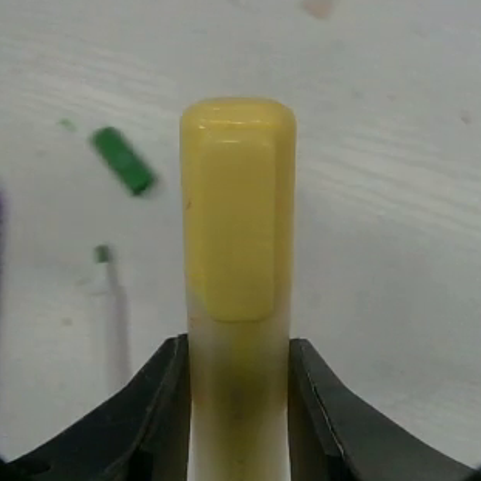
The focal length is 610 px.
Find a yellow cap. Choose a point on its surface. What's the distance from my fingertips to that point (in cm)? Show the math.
Where the fingertips would meet: at (238, 322), depth ≈ 14.9 cm
Yellow cap: at (237, 139), depth ≈ 11.4 cm
Forward = object depth − fingertip depth = 11.4 − 14.9 = -3.5 cm
Right of the fingertips ≈ 0.0 cm
Down from the fingertips ≈ -3.8 cm
Distance = √(forward² + right² + down²) = √((-3.5)² + 0.0² + (-3.8)²) = 5.2 cm
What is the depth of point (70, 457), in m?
0.076
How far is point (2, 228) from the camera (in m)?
0.265
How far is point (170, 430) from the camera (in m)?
0.094
